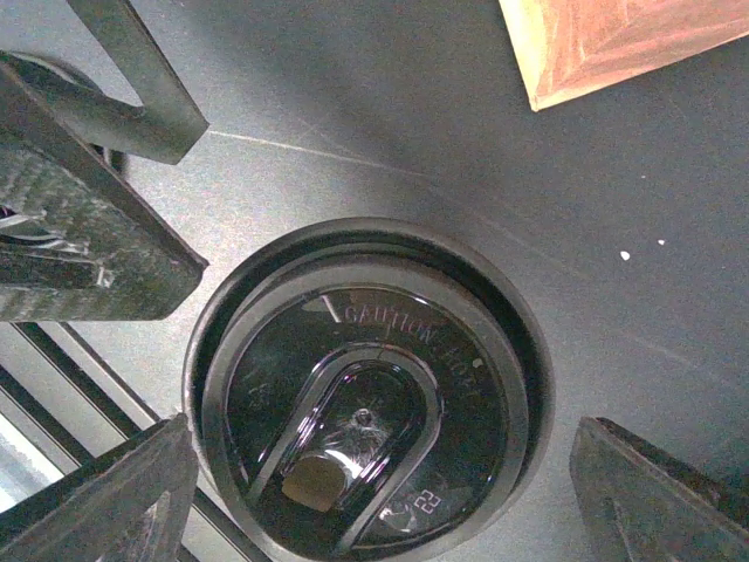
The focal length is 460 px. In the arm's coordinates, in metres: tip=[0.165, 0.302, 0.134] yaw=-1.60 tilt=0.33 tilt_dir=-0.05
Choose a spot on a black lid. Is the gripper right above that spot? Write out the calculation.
Black lid: at (369, 398)
Where the gripper would land: (382, 428)
Offset right in the picture ≈ -0.002 m
Offset up in the picture ≈ 0.007 m
Picture right, in the arm's axes = (cos(yaw), sin(yaw)) = (cos(-1.60), sin(-1.60)) = (-0.029, -1.000)
Picture up, in the arm's axes = (-sin(yaw), cos(yaw)) = (1.000, -0.029)
Move = offset right * picture right + offset up * picture up = -0.002 * (-0.029, -1.000) + 0.007 * (1.000, -0.029) = (0.007, 0.002) m
Target = tip + move = (0.165, 0.302) + (0.007, 0.002) = (0.172, 0.304) m
Length of the move = sqrt(0.007^2 + 0.002^2) = 0.007 m
Lined up (within 0.02 m)? 0.007 < 0.02, so yes
